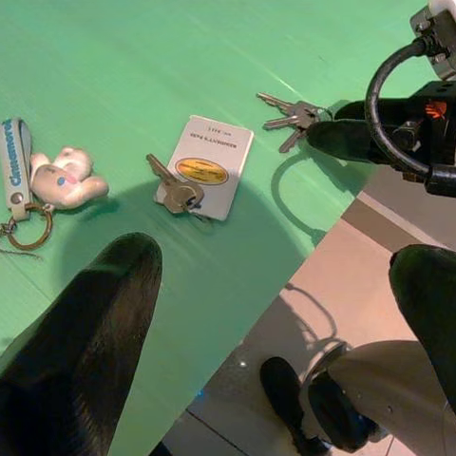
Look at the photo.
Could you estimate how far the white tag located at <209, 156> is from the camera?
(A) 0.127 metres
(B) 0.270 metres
B
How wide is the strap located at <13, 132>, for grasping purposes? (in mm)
15 millimetres.
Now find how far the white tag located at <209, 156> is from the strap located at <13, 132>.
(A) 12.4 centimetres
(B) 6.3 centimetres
A
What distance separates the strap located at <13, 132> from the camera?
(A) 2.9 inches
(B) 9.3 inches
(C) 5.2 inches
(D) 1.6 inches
B
